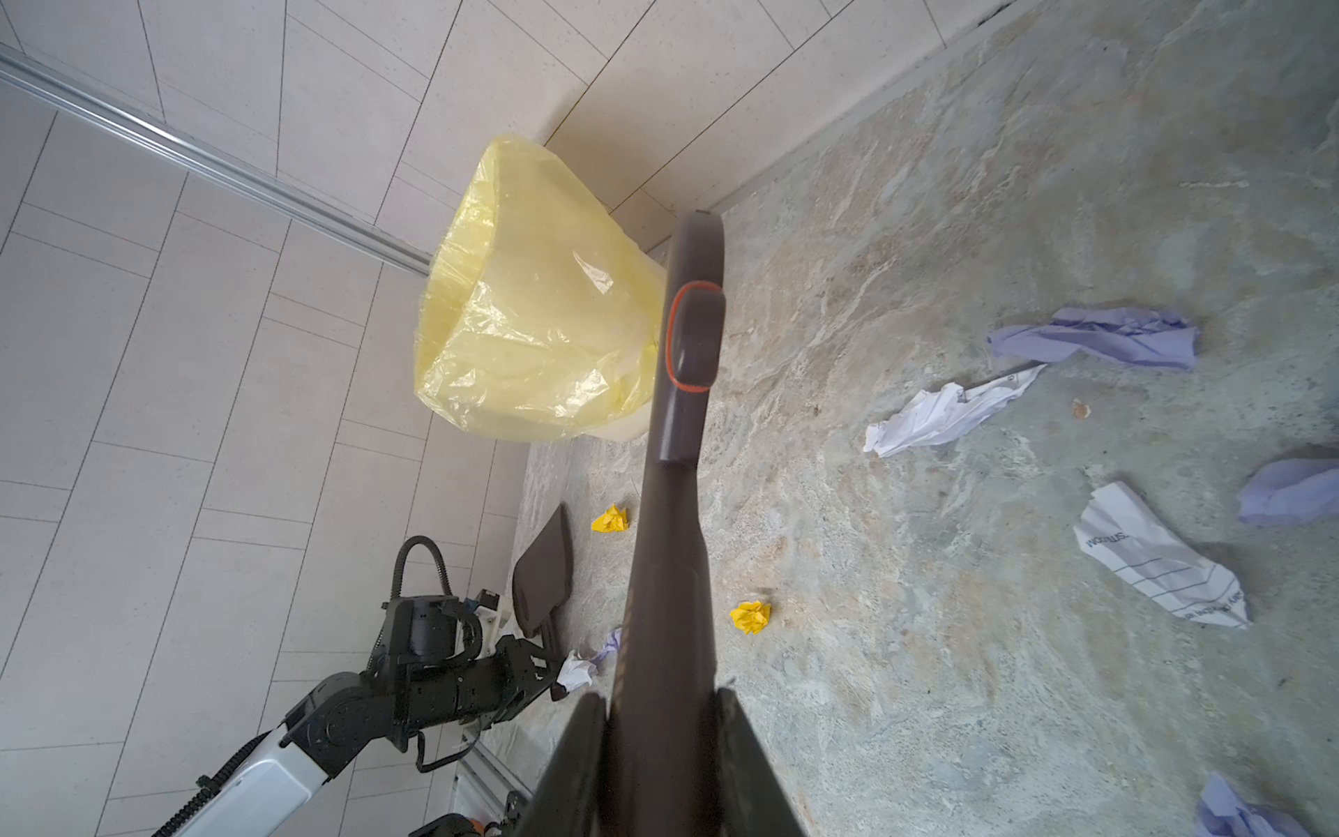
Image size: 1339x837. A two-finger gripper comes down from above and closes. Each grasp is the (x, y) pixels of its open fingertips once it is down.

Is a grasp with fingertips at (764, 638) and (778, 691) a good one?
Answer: No

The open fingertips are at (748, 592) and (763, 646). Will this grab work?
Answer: Yes

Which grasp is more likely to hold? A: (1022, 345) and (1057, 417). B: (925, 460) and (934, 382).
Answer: B

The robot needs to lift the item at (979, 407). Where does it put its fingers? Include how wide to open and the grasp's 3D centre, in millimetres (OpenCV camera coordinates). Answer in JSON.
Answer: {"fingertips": [[941, 375], [958, 455]], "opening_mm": 58, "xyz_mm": [214, -25, 329]}

